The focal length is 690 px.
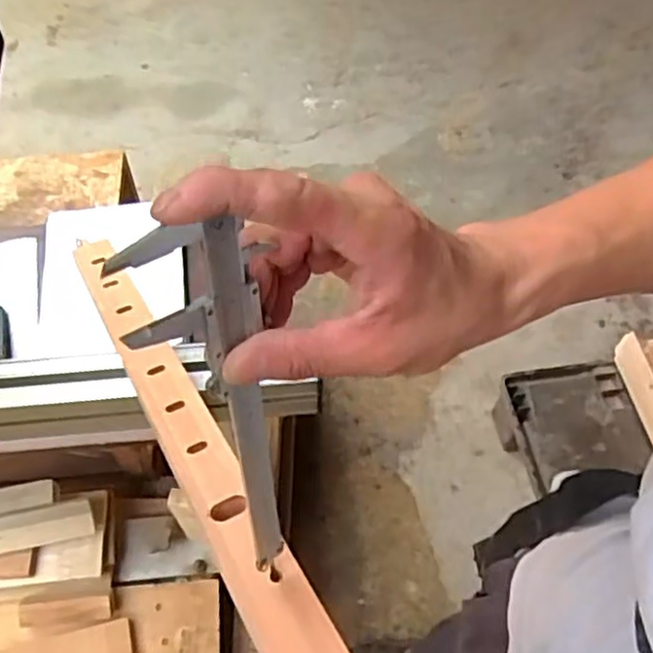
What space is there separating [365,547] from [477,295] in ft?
3.95

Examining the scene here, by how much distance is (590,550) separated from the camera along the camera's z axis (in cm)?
45.8

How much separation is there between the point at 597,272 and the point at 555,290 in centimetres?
3.2

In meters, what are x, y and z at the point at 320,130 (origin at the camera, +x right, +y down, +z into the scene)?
(-0.020, -0.633, 2.228)

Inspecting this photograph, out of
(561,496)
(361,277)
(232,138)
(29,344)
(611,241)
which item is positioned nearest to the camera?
(361,277)

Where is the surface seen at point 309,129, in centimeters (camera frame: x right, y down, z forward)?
(-5.5, -63.9, 223.5)

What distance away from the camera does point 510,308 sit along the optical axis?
0.33 m

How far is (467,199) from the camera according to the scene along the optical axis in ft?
6.85

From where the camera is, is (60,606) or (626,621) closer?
(626,621)

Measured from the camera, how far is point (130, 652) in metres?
1.06

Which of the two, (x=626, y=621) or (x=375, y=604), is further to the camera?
(x=375, y=604)

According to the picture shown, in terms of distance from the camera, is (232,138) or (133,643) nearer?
(133,643)

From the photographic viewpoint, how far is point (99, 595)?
1079 millimetres

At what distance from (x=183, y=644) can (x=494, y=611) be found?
694mm

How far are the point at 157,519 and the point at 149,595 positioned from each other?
0.12 metres

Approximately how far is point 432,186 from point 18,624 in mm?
1582

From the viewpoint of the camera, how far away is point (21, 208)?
1193mm

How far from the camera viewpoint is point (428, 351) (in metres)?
0.30

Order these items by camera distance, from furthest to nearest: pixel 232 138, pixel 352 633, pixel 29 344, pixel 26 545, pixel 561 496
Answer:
pixel 232 138 > pixel 352 633 > pixel 26 545 > pixel 29 344 > pixel 561 496

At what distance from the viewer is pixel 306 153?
2199 mm

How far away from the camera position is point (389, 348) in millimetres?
294

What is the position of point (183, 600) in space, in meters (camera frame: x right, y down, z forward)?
(-0.230, 0.438, 1.107)

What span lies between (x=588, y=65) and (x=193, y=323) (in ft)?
7.95
